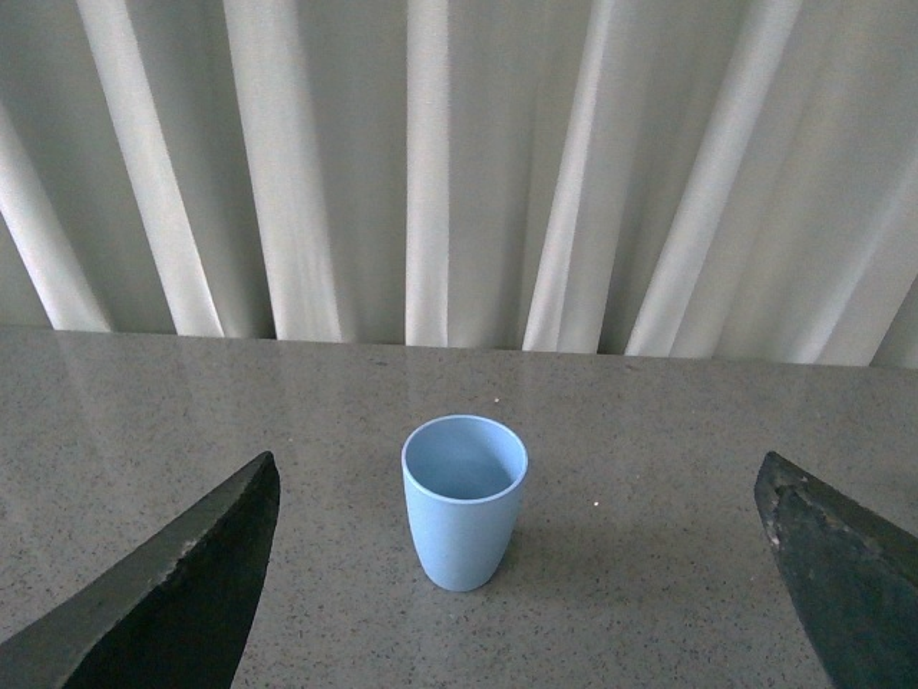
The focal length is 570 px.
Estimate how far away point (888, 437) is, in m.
0.54
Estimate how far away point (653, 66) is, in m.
0.49
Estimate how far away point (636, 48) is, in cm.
46.4
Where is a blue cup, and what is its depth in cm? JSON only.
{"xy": [462, 503], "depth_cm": 31.9}
